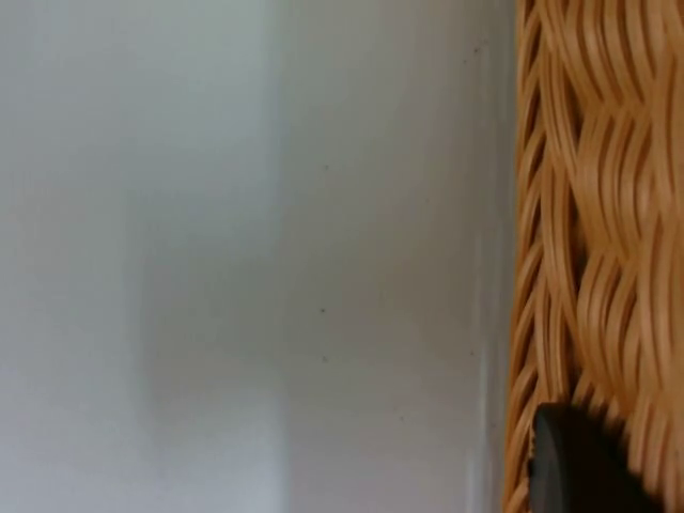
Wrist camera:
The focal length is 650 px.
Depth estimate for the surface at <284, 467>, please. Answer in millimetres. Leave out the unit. 143
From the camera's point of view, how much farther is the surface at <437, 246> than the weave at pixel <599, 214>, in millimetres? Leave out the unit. 57
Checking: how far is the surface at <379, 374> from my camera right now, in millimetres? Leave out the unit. 150
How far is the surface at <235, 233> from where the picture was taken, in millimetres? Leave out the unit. 134
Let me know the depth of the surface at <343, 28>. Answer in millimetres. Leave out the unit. 139
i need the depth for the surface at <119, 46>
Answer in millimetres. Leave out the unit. 122
